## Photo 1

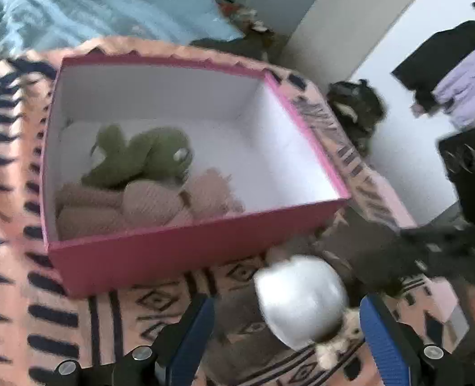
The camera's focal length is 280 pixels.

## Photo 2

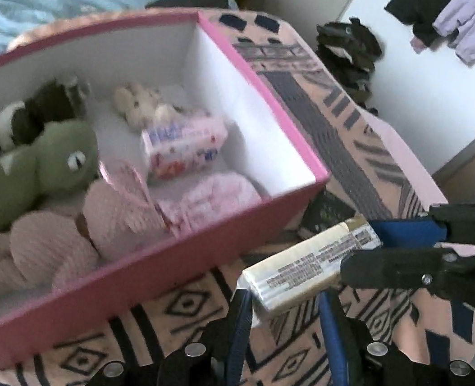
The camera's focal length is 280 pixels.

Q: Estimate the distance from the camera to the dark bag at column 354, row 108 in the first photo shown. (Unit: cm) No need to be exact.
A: 155 cm
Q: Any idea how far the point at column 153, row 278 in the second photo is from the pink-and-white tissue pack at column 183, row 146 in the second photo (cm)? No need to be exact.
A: 11 cm
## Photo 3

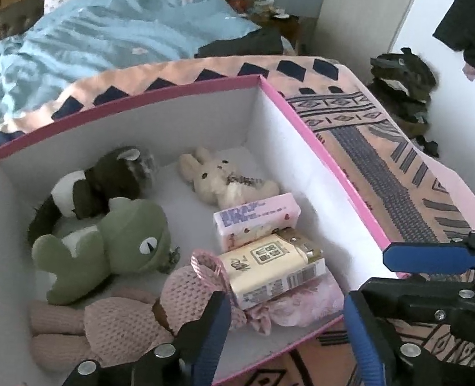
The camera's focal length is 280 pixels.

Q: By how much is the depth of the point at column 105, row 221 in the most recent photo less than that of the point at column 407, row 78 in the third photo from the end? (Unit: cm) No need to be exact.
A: 115 cm
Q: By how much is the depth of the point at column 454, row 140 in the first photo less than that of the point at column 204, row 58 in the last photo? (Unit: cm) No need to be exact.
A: 34 cm
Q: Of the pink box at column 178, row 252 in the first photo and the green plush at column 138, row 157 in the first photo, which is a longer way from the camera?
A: the green plush
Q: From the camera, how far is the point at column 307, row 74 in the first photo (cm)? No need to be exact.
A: 214 cm
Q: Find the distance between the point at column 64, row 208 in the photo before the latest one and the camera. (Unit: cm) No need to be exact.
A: 19 cm
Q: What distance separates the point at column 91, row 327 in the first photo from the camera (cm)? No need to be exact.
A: 20 cm
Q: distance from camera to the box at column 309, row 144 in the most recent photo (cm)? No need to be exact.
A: 23 cm
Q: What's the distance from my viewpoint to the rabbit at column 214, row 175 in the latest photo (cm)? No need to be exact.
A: 27 cm
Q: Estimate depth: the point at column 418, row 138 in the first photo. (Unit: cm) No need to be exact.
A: 139 cm
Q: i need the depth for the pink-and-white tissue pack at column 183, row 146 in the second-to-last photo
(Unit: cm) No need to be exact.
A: 23 cm
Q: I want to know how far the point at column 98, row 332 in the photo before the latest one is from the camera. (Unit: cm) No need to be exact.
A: 18 cm
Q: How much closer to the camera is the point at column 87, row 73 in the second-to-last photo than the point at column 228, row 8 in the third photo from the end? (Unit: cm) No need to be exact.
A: 161 cm
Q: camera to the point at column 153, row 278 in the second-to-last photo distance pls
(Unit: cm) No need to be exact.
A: 16 cm
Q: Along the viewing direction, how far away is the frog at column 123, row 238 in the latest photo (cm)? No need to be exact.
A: 21 cm
